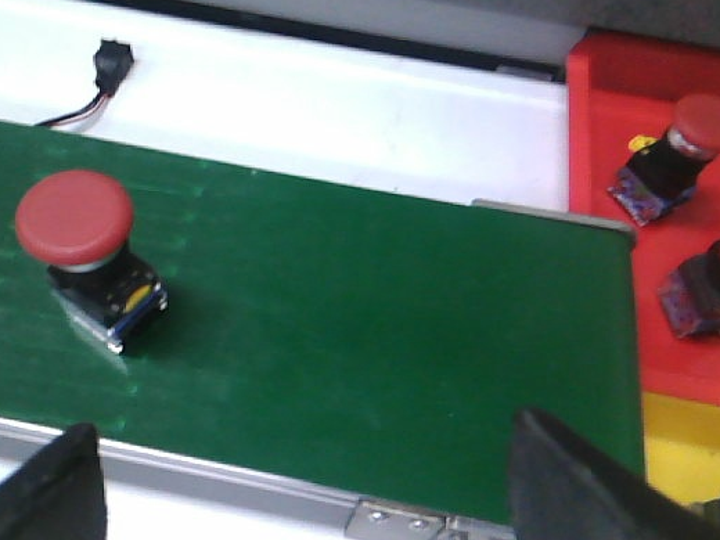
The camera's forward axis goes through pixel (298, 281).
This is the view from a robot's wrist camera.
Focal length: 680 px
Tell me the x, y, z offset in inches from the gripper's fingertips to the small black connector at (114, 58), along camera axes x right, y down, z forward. (-4.8, -7.0, 13.0)
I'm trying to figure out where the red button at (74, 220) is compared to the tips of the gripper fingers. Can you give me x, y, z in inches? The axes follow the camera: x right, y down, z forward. (-3.1, -2.1, 4.4)
